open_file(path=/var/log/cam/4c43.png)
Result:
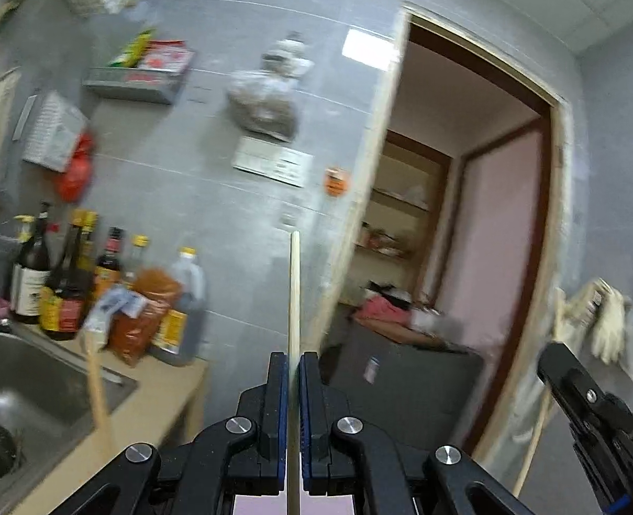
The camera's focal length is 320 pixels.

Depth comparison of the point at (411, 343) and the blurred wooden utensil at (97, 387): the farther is the point at (411, 343).
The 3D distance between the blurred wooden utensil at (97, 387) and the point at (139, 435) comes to 11.4 inches.
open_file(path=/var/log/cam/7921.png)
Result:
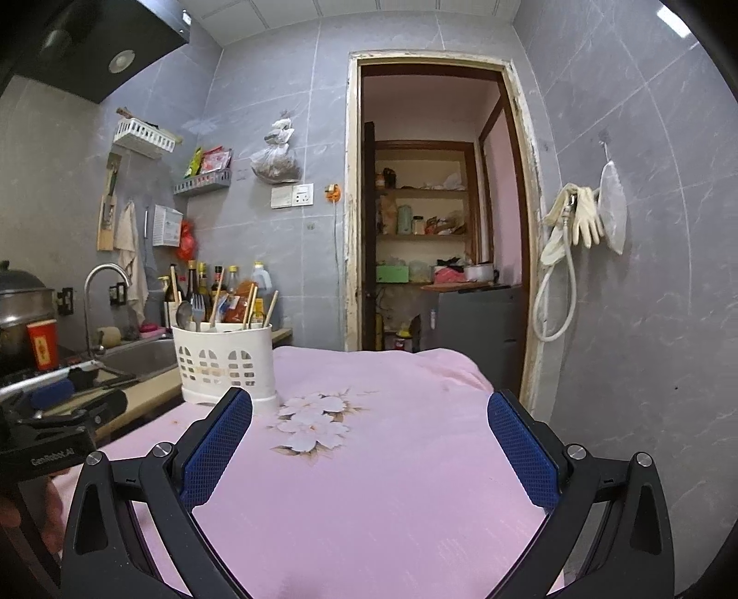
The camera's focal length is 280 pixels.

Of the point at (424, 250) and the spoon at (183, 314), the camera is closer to the spoon at (183, 314).
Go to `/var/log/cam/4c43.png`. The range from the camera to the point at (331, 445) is 2.8 inches.
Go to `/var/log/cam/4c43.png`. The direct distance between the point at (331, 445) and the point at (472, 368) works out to 54.4 inches.
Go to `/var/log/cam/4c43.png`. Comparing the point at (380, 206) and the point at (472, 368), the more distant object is the point at (380, 206).
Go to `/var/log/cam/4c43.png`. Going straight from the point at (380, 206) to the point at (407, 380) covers 50.4 inches.
